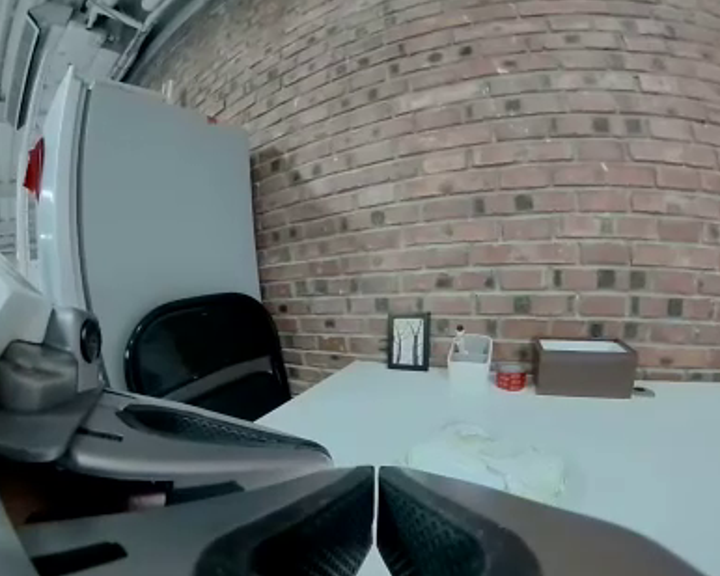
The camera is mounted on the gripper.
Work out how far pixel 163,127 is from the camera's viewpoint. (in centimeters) 59.3 cm
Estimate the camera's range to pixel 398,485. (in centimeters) 7.9 cm
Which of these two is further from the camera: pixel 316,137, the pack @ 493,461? Pixel 316,137
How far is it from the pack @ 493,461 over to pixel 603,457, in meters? 0.213 m
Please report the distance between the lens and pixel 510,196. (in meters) 0.587 m
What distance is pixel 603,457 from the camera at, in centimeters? 26.1 cm
